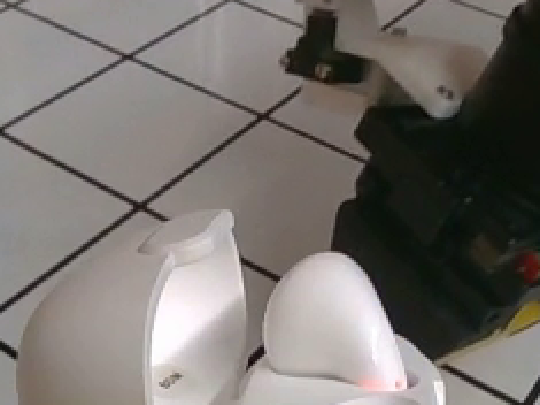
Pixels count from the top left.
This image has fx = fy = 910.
Which is longer, physically speaking: the earbud or the lid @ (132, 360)?

the lid

To get the earbud over to the lid, would it have to go right or left in the image?

left

